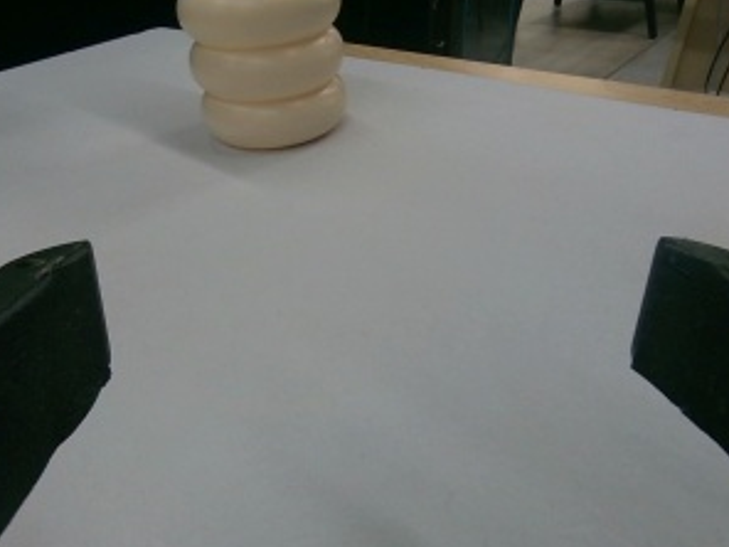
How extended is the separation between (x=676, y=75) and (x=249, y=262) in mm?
1491

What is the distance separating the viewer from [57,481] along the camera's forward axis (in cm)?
16.3

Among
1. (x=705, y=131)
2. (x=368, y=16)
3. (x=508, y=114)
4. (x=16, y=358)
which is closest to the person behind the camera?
(x=16, y=358)

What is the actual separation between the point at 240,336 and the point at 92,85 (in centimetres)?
41.0

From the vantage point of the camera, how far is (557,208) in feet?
0.921

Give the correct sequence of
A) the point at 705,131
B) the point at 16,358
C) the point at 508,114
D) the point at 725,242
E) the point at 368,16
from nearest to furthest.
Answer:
1. the point at 16,358
2. the point at 725,242
3. the point at 705,131
4. the point at 508,114
5. the point at 368,16

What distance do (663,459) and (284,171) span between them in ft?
0.807

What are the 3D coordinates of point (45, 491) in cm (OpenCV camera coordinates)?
(-9.9, 6.8, 16.0)

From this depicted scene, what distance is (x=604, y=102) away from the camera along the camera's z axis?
39.1cm

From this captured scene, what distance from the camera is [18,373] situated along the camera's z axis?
0.214ft

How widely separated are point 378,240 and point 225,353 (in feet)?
0.316

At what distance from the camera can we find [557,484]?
0.159m

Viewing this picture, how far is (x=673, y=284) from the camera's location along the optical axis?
0.084m

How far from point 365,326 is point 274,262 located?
6.3 centimetres

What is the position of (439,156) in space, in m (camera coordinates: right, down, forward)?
(0.046, -0.073, 0.336)

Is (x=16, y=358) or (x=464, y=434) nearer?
(x=16, y=358)

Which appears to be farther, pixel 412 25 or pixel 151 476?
pixel 412 25

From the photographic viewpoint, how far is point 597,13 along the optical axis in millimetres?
3394

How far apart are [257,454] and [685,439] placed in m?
0.132

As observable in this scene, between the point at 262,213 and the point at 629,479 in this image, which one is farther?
the point at 262,213

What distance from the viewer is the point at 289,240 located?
0.876 feet

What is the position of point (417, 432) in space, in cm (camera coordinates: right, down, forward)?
(1.7, 5.1, 17.4)

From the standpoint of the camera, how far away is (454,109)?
397 mm
